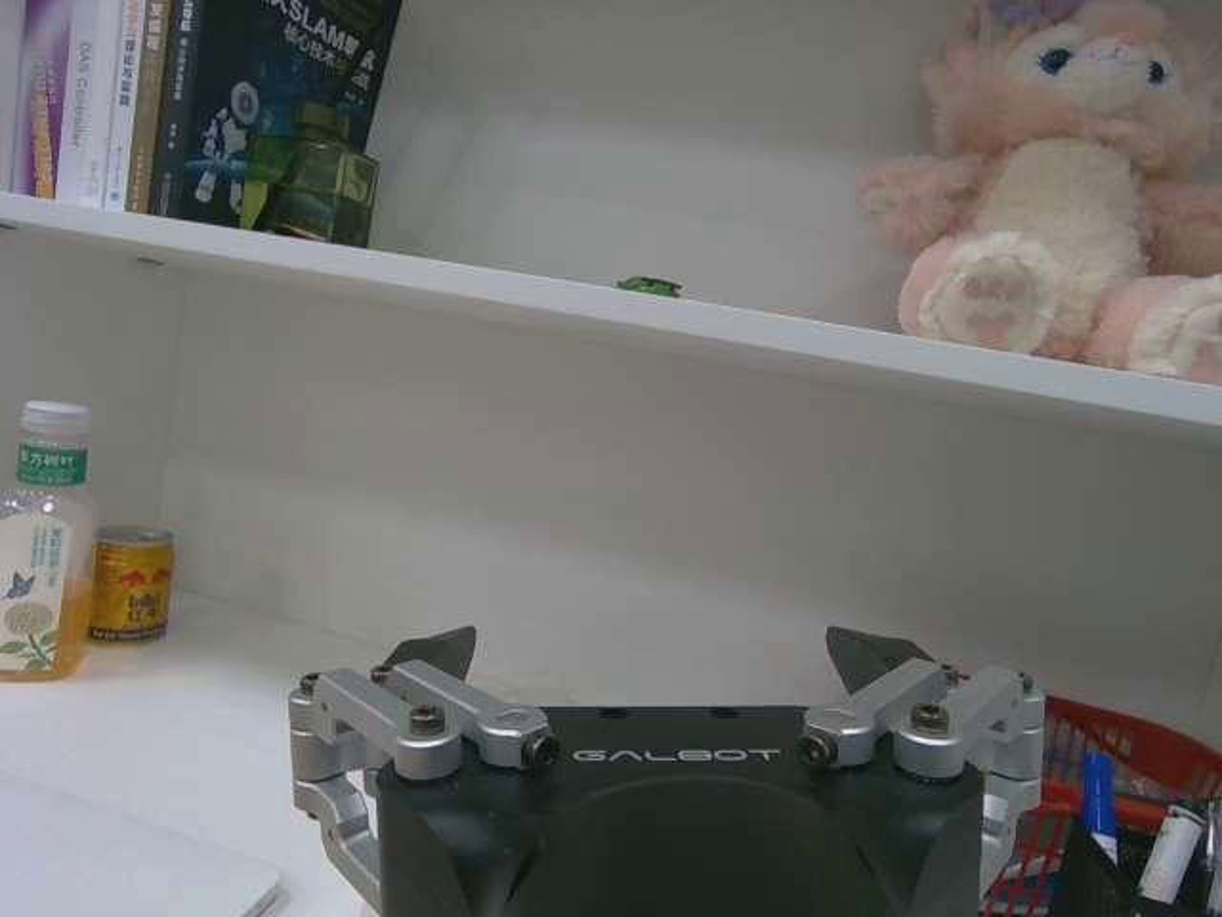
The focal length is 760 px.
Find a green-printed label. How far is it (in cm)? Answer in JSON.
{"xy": [39, 547], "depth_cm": 53.5}
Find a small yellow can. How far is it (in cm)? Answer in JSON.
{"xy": [130, 583], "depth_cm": 62.1}
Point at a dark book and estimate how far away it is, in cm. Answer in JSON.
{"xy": [268, 94], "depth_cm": 58.6}
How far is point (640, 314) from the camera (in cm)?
41.0
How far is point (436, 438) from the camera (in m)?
0.705
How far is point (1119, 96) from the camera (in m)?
0.448
